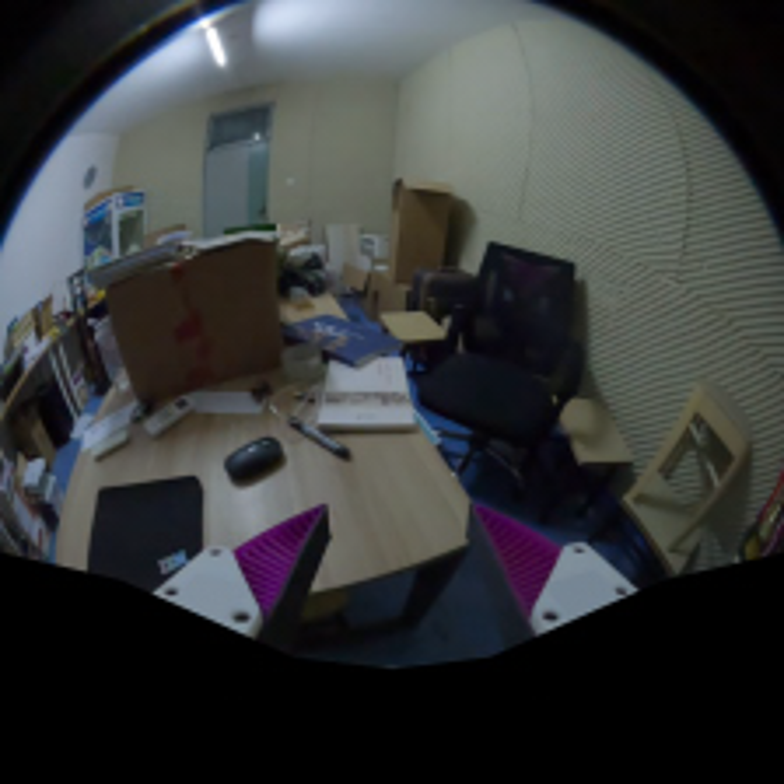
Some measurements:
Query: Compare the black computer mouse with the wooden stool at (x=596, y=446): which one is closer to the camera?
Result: black computer mouse
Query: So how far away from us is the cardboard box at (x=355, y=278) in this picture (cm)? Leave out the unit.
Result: 282.6
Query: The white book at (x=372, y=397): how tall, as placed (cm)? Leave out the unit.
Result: 1.8
